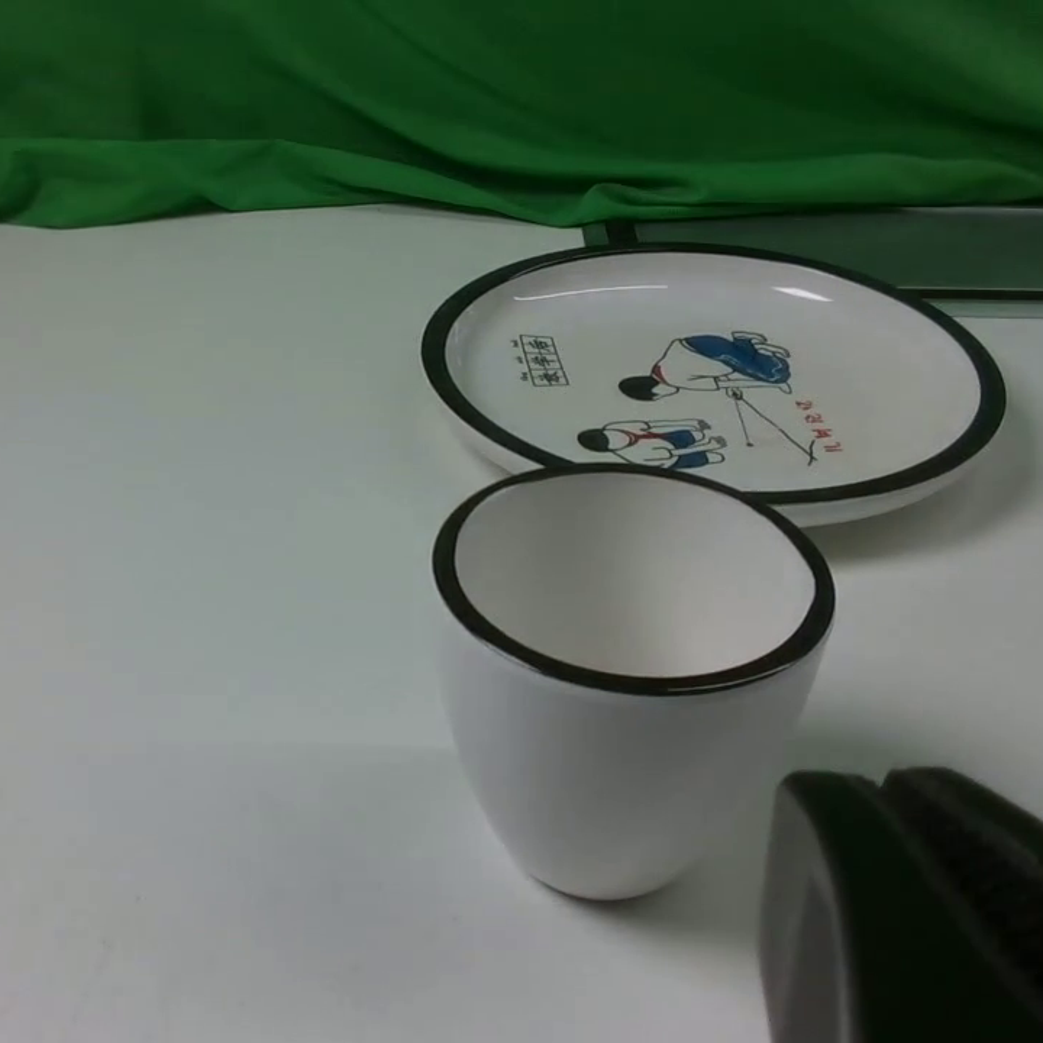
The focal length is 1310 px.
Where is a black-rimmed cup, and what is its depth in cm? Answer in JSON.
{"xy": [619, 723], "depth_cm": 23.0}
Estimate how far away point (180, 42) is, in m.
0.604
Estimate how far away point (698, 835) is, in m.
0.261
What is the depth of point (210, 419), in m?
0.467
